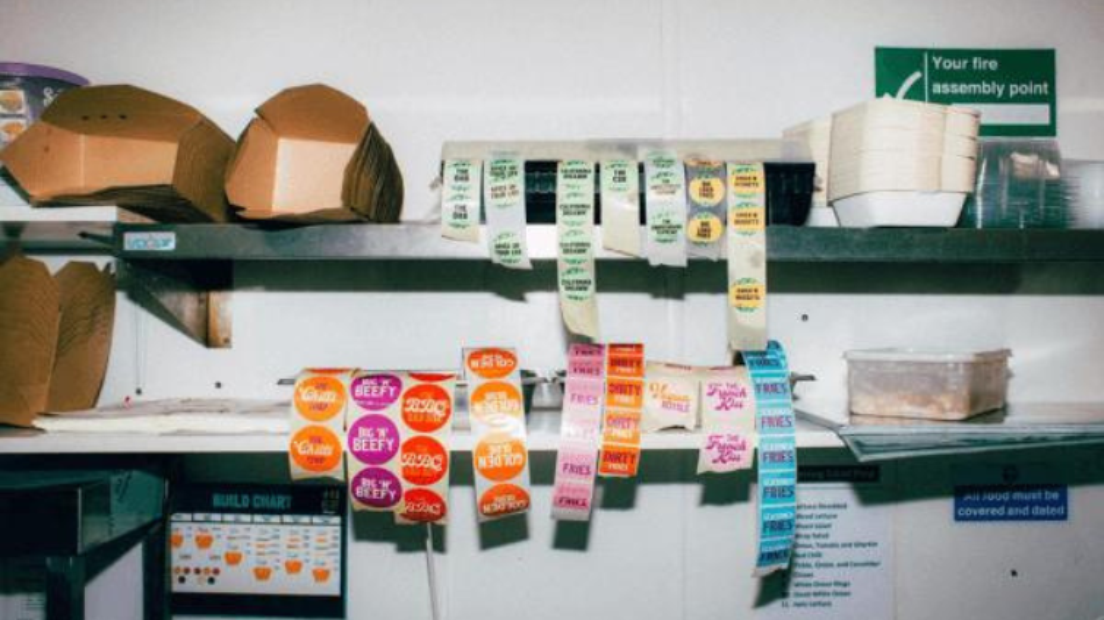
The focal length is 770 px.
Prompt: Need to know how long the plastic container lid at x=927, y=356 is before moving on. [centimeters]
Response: 17.0 centimeters.

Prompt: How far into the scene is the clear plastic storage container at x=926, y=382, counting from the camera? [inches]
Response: 30.9 inches.

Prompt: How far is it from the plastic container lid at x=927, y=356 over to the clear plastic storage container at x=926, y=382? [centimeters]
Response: 2.7 centimeters.

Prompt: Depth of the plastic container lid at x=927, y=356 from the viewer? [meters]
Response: 0.784 meters.

